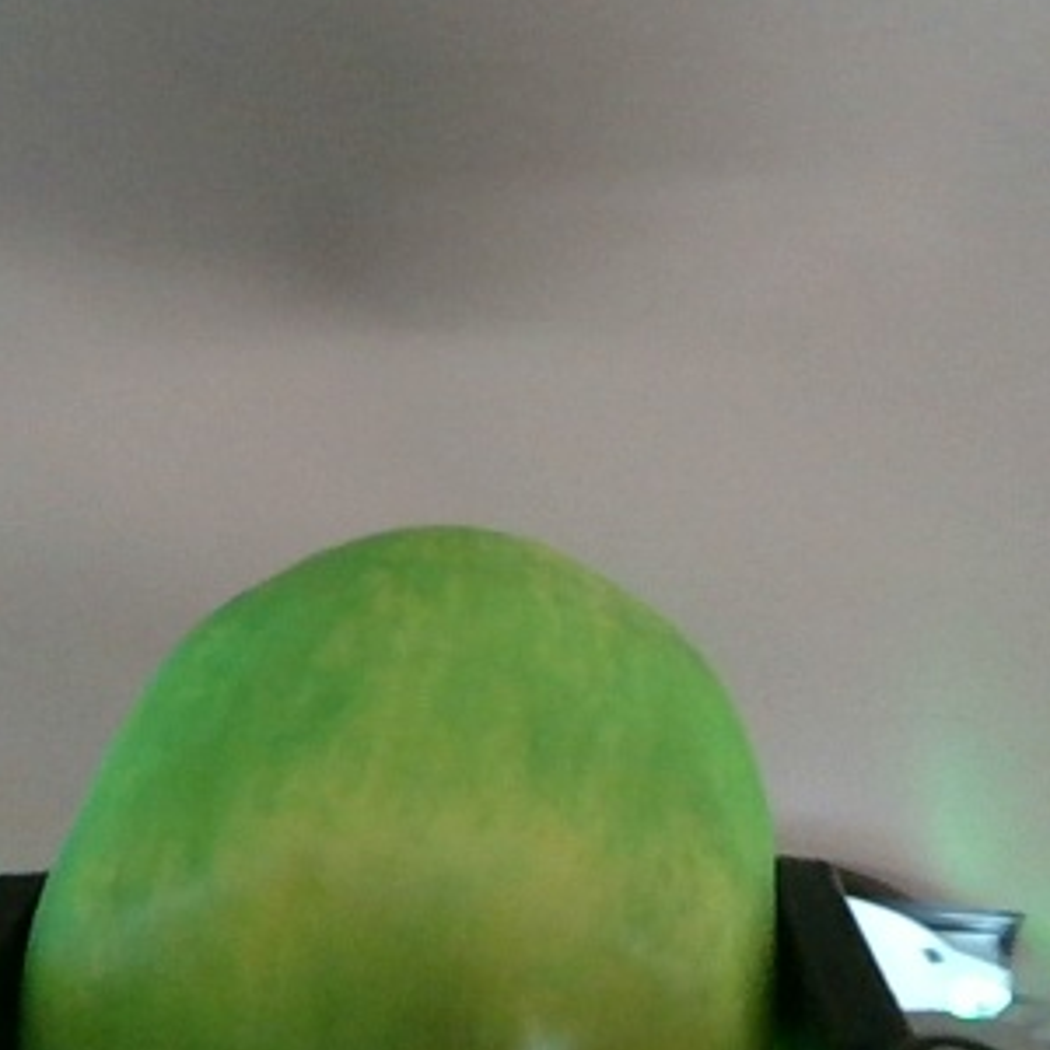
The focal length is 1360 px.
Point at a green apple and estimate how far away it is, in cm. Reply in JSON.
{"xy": [404, 939], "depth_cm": 11.6}
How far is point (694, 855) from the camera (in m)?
0.129
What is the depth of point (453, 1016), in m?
0.115
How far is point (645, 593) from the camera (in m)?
0.412
